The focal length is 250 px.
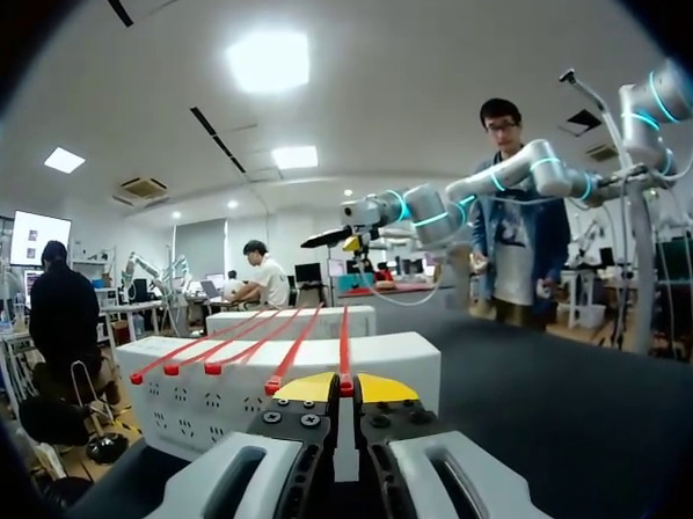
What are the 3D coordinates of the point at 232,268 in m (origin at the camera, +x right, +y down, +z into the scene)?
(-2.607, 0.181, 5.190)

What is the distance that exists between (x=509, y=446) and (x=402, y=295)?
1.770 m

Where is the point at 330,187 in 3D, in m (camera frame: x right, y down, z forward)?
(-0.282, -1.303, 4.279)

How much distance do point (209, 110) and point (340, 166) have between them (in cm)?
224.2

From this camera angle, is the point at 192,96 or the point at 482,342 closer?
the point at 482,342

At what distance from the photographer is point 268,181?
3843 mm

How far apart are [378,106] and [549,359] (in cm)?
266.0

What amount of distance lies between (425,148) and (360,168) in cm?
112.1

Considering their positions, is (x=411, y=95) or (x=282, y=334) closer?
(x=282, y=334)

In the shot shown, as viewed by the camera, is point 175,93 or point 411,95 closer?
point 175,93

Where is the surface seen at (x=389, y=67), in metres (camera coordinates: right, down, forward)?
(0.369, -1.680, 1.634)

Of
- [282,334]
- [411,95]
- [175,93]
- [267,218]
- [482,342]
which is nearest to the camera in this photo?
[282,334]

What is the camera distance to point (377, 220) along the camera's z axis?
62.1cm

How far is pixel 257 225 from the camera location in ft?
17.204

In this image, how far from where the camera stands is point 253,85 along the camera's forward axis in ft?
5.307

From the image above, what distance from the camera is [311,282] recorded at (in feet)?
15.905

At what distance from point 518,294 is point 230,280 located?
479.0cm

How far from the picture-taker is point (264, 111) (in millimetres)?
2110

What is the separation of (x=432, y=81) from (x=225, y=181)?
3.370 metres

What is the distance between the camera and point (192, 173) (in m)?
3.013

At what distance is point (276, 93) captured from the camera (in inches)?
73.03

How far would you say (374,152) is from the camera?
10.821 ft

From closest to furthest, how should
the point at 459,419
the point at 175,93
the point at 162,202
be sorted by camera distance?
the point at 459,419, the point at 175,93, the point at 162,202
